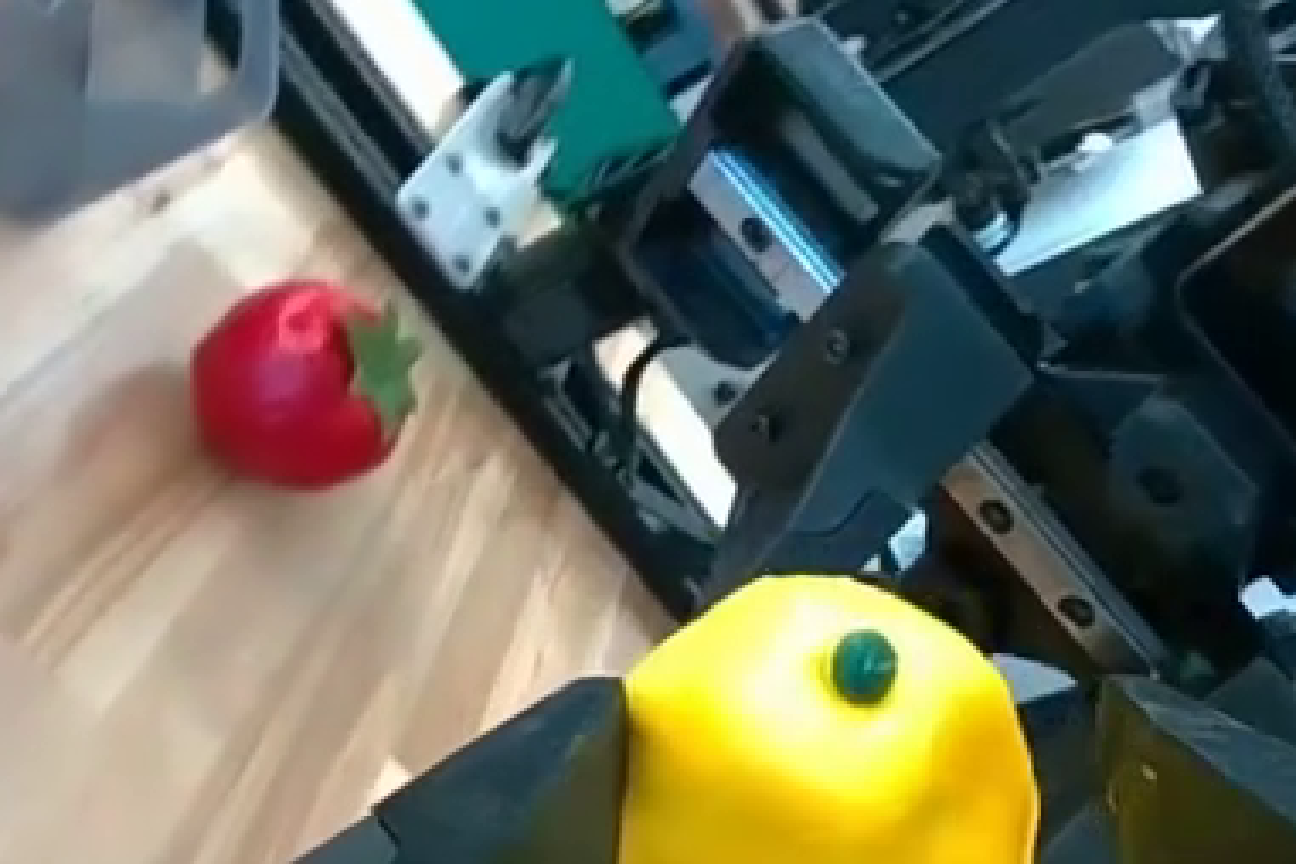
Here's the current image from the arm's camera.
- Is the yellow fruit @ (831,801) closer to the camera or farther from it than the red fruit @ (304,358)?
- closer
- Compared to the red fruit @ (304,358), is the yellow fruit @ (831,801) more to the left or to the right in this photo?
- right
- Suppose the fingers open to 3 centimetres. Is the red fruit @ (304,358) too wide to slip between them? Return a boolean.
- true
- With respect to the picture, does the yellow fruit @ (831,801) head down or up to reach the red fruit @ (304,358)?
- up
